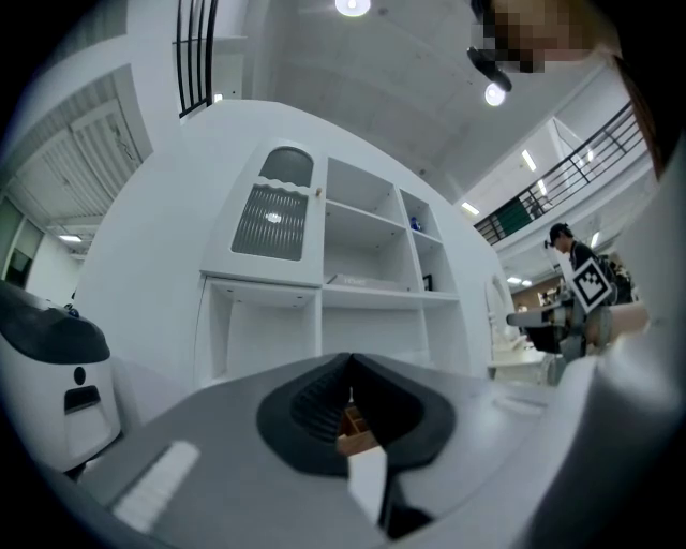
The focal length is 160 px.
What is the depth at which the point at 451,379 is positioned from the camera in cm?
6.2

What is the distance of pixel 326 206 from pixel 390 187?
48.9cm

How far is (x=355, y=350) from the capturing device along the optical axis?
663 mm

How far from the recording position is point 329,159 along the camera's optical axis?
2.216ft

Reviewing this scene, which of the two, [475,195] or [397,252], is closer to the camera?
[397,252]

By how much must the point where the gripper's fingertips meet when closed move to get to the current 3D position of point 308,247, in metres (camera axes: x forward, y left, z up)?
(0.326, 0.115, 0.127)

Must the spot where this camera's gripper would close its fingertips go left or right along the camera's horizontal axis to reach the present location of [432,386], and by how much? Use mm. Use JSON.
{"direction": "right", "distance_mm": 30}

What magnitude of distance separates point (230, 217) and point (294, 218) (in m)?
0.178

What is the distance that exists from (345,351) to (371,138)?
5.119 meters

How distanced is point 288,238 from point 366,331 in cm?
52.8

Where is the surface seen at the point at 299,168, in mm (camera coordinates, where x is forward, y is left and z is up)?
(542, 181, 402)

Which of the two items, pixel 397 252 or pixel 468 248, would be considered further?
pixel 468 248

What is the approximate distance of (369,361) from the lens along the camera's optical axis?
95mm

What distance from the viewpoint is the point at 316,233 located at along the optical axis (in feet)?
1.519

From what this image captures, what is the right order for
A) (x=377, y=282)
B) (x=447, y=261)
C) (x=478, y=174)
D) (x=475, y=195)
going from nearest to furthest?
(x=377, y=282)
(x=447, y=261)
(x=478, y=174)
(x=475, y=195)

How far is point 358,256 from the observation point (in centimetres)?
82.5

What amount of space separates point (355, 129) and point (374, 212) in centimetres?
422.9

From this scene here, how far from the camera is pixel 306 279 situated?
1.316 feet

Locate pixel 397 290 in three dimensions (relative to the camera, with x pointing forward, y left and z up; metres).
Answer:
(0.566, -0.181, -0.059)

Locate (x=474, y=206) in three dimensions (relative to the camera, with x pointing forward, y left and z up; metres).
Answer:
(4.497, -4.391, 2.331)

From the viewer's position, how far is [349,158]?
1260mm

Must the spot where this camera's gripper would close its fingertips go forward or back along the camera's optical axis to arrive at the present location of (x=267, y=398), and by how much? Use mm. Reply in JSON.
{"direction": "back", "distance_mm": 58}

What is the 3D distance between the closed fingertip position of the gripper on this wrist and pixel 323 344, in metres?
0.568

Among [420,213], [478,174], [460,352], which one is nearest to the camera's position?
[460,352]

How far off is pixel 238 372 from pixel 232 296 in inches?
10.48

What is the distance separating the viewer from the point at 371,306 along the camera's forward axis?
0.702m

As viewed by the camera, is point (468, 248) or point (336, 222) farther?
point (468, 248)
